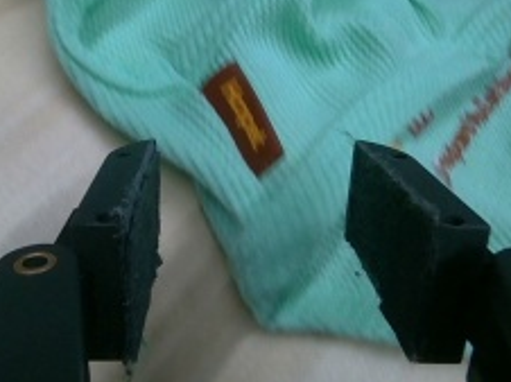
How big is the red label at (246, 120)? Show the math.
Actual span ≈ 3.0 cm
Edges: (218, 73), (272, 164)
Apparent span = sqrt((272 - 218)^2 + (164 - 73)^2) = 106 px
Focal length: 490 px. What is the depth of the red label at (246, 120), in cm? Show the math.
Depth = focal length * actual span / apparent span = 490 * 3.0 / 106 = 13.9 cm
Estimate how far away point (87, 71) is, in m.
0.139
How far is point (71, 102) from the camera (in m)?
0.141
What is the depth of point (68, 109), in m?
0.140
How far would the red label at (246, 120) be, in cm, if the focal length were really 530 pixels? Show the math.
Depth = focal length * actual span / apparent span = 530 * 3.0 / 106 = 15.0 cm
